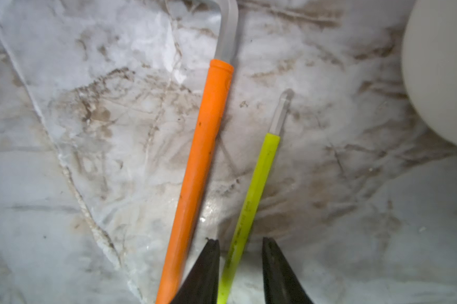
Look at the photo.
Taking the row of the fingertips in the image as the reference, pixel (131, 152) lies above it.
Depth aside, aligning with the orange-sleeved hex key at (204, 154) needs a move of 19mm left and 46mm up.
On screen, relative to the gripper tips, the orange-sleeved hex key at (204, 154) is higher.
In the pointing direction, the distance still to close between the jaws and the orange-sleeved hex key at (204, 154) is 13mm.
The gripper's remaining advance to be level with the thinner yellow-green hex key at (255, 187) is 10mm.
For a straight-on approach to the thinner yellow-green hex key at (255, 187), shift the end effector 6mm right and 31mm up.
